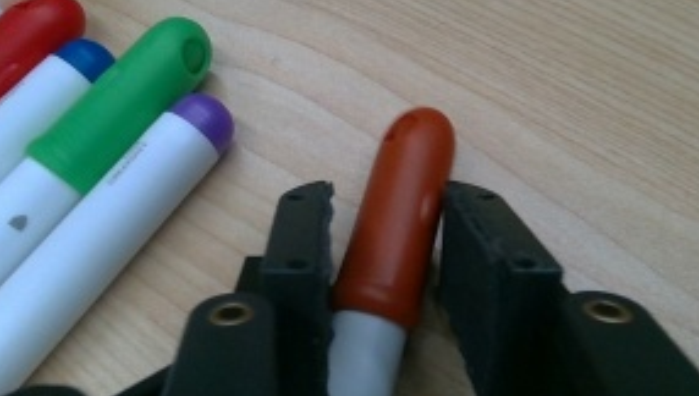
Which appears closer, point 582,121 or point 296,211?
point 296,211

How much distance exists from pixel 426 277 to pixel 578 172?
0.183 feet

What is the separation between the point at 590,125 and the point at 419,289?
0.231ft

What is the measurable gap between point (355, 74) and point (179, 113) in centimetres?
4.6

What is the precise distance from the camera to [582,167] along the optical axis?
12.4cm

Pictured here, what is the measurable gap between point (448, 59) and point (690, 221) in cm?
6.7

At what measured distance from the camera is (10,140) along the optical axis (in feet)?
0.358

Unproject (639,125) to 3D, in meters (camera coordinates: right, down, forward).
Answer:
(0.070, -0.017, 0.129)

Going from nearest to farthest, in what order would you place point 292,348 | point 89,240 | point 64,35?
point 292,348, point 89,240, point 64,35

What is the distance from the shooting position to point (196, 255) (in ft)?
0.374

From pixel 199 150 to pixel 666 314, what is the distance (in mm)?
102

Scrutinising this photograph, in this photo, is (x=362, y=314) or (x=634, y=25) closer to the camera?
(x=362, y=314)

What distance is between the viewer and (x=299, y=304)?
70mm

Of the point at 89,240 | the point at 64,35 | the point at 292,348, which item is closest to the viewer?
the point at 292,348

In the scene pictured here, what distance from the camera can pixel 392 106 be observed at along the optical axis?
13.0 cm

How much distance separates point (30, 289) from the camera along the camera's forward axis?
96mm

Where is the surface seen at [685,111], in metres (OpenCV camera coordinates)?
(0.083, -0.021, 0.131)

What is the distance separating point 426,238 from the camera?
90mm

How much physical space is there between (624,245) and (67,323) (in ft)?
0.377

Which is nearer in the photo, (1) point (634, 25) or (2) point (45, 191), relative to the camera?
(2) point (45, 191)

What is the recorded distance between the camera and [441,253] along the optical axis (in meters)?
0.095

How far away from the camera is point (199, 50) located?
0.121 m

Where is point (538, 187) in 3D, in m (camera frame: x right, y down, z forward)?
(0.043, -0.003, 0.122)
